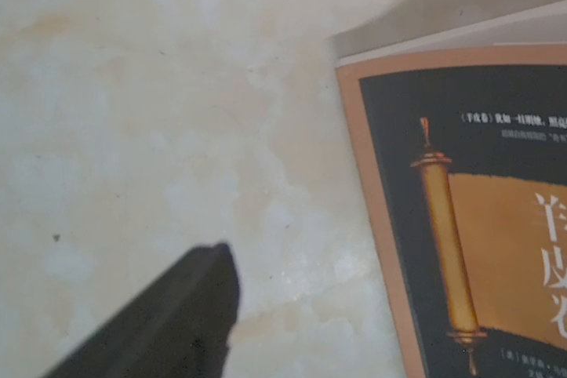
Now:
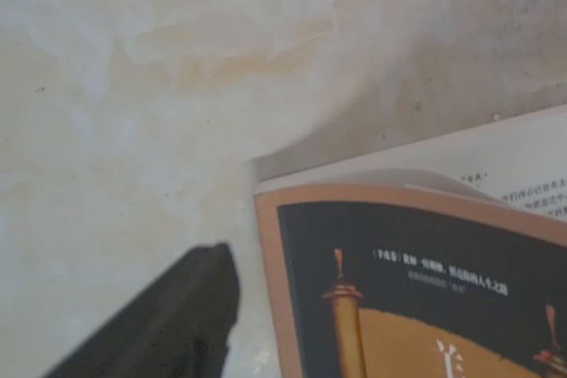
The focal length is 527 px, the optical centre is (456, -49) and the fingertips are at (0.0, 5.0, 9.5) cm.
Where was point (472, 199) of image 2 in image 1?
out of view
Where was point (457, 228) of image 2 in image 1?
[557, 76]
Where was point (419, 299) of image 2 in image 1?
[514, 156]
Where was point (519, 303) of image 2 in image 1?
out of view
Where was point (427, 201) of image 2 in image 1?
[519, 55]
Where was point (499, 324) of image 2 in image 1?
out of view
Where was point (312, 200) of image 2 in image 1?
[394, 71]
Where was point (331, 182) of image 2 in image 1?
[412, 51]
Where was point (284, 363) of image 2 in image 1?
[376, 232]
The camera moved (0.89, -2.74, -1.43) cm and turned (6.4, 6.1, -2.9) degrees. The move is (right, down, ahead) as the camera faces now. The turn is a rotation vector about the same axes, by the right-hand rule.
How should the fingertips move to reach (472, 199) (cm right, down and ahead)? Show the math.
Match in image 1: out of view, so can't triangulate
Depth ≈ 16.6 cm
Right of the camera ≈ 0.5 cm
Down from the camera ≈ 7.3 cm
From the fingertips = (right, down, depth) - fingertips = (0.5, 7.3, 16.6) - (0.0, 5.0, 9.5) = (0.5, 2.3, 7.1) cm
Would closing now pinch that exact spot? no
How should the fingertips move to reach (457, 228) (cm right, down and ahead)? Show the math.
Match in image 1: (557, 76)
Lens distortion: small, but non-square pixels can throw off triangulation
Depth ≈ 16.7 cm
Right of the camera ≈ 0.0 cm
Down from the camera ≈ 8.2 cm
From the fingertips = (right, down, depth) - fingertips = (0.0, 8.2, 16.7) - (0.0, 5.0, 9.5) = (0.0, 3.2, 7.2) cm
Would closing now pinch that exact spot? no
